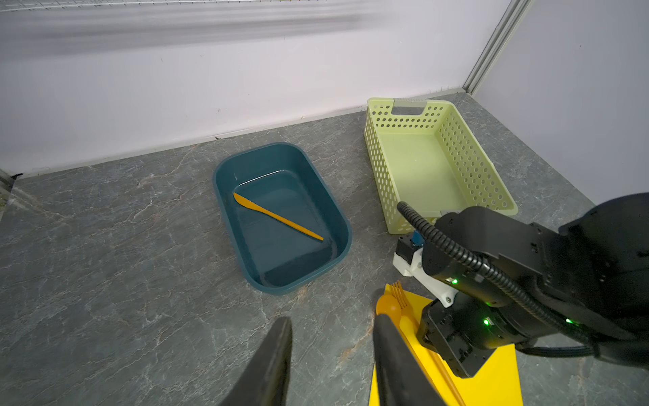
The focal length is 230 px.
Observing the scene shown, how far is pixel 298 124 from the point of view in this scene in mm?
569

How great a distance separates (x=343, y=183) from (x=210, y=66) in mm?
336

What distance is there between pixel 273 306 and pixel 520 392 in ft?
1.18

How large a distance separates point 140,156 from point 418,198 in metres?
0.58

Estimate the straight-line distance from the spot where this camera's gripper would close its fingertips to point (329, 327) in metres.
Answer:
0.27

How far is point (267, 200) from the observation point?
1.423 feet

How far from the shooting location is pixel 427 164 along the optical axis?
53.2 centimetres

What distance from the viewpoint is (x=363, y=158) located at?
52.6 centimetres

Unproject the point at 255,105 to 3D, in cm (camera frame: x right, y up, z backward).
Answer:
(-17.1, 20.6, -53.4)

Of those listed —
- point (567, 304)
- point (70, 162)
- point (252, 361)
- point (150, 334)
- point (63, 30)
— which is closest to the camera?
point (252, 361)

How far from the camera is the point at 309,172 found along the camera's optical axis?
420 millimetres

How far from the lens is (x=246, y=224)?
0.40 m

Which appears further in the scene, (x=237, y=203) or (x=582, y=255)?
(x=237, y=203)

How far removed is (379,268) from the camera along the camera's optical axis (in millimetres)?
389

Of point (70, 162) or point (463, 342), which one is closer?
point (463, 342)

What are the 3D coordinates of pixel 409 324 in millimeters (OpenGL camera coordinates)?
(121, -175, -342)

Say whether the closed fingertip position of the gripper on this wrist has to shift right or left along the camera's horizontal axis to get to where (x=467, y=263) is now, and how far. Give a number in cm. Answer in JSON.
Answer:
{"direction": "right", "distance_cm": 9.7}

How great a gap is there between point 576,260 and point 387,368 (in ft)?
0.61

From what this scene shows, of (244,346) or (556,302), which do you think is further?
(244,346)

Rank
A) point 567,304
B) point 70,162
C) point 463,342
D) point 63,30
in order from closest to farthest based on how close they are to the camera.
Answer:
point 567,304
point 463,342
point 63,30
point 70,162

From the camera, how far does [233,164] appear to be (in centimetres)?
40.9

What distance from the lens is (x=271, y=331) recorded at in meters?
0.08

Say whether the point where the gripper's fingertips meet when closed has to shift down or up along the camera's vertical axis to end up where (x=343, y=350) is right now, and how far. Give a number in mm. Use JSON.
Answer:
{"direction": "down", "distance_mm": 146}

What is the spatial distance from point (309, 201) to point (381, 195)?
140 mm

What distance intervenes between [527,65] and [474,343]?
74.8cm

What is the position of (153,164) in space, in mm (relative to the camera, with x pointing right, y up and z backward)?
(-353, 65, -458)

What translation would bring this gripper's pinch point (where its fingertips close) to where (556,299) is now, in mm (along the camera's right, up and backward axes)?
(152, -11, -58)
